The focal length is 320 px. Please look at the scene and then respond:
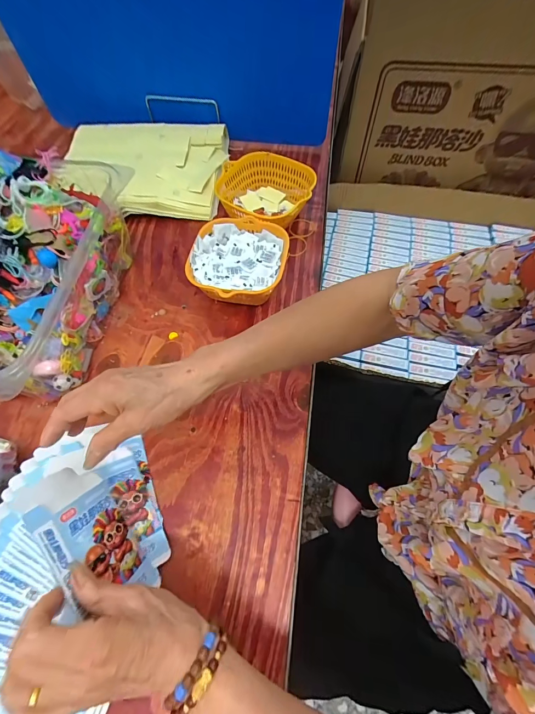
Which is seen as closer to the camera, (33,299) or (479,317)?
(479,317)

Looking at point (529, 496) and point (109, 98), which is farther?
point (109, 98)

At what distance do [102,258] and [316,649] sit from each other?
0.58m

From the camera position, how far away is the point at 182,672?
22.9 cm

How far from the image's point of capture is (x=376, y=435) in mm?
609

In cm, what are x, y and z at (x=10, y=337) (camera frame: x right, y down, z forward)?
(-35.3, -2.7, 43.3)

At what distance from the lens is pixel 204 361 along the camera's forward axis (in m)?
0.29

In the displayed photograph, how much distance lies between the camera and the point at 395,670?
1.230ft

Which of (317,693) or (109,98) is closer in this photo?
(317,693)

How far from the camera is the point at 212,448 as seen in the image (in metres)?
0.39

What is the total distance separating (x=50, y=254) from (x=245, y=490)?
40.1 cm

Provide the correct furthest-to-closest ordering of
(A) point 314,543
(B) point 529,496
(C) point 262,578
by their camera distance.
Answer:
1. (A) point 314,543
2. (C) point 262,578
3. (B) point 529,496

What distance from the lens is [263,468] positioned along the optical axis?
379 mm

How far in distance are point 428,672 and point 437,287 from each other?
442mm

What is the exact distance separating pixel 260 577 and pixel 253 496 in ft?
0.26

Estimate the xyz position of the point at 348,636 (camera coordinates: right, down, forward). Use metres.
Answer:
(0.103, 0.355, 0.401)

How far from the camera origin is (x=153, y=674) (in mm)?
222

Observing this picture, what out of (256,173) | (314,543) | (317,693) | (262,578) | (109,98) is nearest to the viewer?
(262,578)

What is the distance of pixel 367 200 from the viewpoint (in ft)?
2.54

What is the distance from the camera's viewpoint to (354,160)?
896 millimetres

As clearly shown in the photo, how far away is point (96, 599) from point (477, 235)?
0.94 m

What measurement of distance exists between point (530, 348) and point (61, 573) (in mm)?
401

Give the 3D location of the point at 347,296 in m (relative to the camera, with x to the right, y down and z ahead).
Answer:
(0.079, -0.059, 0.311)
